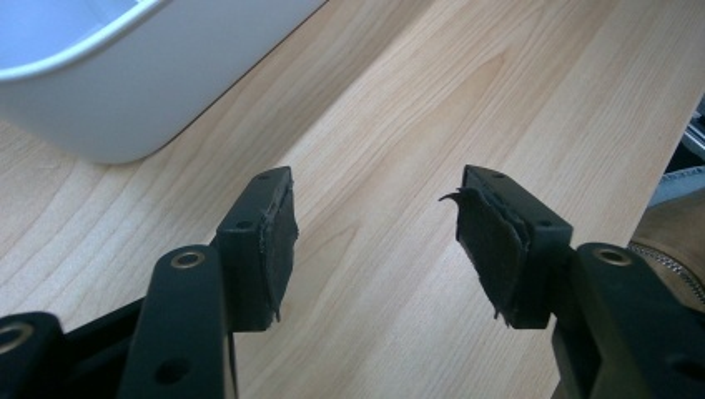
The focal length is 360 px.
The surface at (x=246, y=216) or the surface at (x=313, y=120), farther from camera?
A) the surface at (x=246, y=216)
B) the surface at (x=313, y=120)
B)

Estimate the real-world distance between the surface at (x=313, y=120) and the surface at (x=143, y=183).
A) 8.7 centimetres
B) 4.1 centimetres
A)

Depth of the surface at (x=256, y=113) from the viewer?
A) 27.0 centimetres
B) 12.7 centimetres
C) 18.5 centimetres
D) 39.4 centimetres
C)

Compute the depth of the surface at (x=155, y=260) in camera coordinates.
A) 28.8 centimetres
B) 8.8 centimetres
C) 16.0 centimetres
C)

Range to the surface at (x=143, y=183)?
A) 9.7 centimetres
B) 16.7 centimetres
B)

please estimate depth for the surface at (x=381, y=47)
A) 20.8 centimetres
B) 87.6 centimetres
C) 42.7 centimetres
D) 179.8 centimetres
A)

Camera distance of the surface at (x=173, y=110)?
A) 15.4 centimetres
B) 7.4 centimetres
A)

